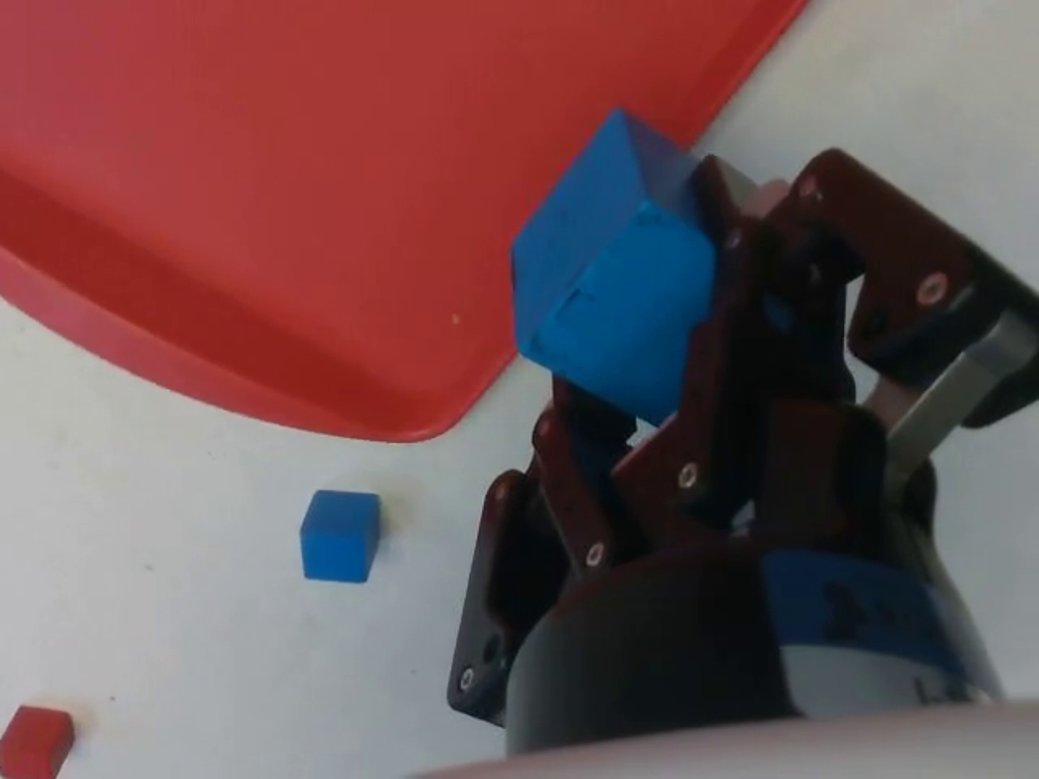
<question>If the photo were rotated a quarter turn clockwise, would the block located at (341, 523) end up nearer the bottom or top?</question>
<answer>Top.</answer>
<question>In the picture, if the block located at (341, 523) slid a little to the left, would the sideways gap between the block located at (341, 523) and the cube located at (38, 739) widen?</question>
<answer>No.</answer>
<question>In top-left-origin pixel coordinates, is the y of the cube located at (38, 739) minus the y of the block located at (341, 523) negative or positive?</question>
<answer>Positive.</answer>
